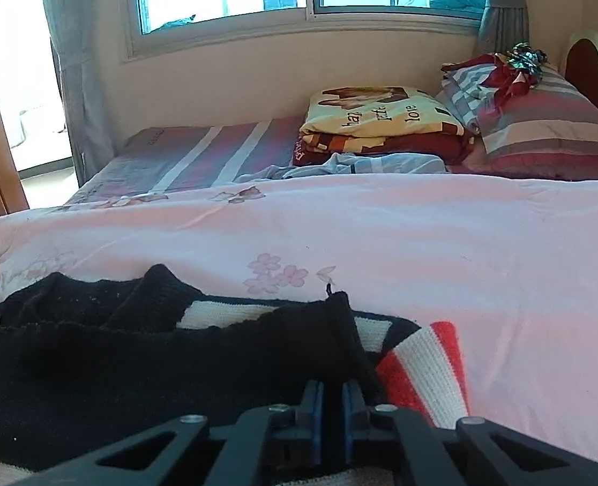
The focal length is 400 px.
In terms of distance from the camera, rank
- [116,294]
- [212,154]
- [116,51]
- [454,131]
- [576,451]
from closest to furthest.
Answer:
[576,451] → [116,294] → [454,131] → [212,154] → [116,51]

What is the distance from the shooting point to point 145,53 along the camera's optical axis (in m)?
1.641

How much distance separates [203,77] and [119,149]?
1.791ft

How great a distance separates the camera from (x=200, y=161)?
1320 mm

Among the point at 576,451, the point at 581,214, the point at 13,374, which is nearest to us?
the point at 576,451

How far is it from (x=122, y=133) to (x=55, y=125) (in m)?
2.087

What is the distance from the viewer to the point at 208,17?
171.7 cm

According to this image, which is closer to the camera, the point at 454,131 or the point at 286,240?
the point at 286,240

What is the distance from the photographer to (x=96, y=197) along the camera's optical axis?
118.0cm

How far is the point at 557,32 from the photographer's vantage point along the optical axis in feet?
4.361

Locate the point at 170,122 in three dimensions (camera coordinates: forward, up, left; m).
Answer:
(1.757, 0.572, 0.607)

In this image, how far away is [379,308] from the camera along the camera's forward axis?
21.2 centimetres

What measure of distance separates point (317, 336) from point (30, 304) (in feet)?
0.691

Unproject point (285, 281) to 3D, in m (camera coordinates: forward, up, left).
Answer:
(0.242, -0.023, 0.008)

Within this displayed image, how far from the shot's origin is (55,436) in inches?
5.50

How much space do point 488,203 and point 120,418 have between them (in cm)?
30.0

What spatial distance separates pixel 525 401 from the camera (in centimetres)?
14.9

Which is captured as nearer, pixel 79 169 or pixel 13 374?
pixel 13 374

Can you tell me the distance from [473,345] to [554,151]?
1.016 m

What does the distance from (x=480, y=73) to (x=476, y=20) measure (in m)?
0.544

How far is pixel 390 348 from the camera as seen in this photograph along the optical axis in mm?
155

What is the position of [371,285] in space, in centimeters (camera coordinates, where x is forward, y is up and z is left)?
(23.1, -2.4, -4.2)

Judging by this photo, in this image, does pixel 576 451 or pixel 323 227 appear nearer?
pixel 576 451
